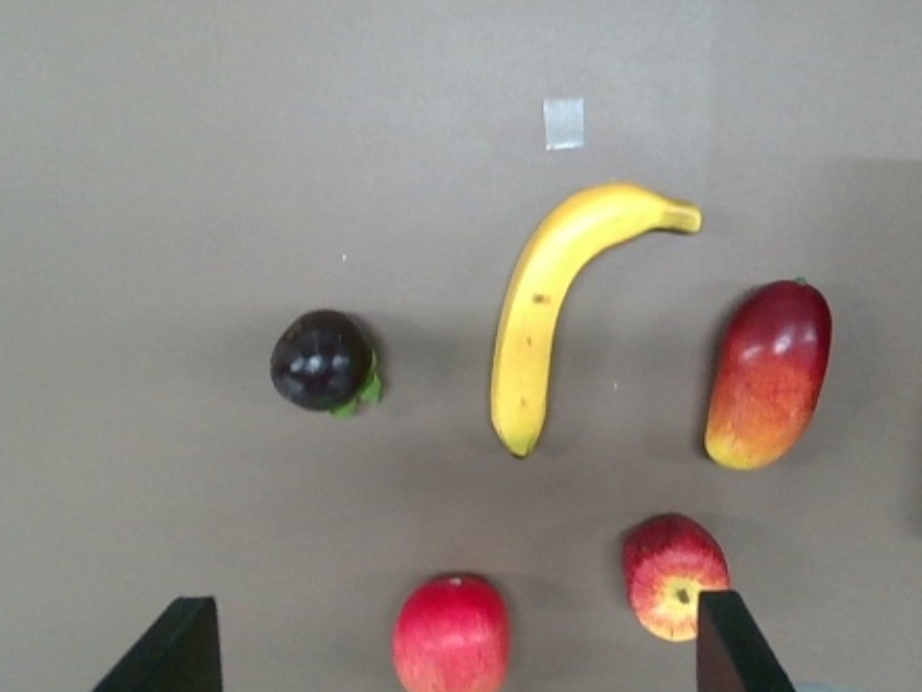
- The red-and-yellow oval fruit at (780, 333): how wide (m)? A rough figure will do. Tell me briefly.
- Something like 0.06 metres.
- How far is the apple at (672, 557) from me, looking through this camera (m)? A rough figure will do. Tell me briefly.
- Close to 0.48 metres.
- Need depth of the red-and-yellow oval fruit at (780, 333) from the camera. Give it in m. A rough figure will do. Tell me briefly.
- 0.46 metres, roughly.
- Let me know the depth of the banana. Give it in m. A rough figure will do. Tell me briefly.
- About 0.48 metres from the camera.
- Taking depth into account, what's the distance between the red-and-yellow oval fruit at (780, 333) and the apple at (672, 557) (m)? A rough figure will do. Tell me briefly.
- Roughly 0.15 metres in a straight line.
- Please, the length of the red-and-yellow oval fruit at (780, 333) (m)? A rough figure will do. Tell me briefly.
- 0.11 metres, roughly.
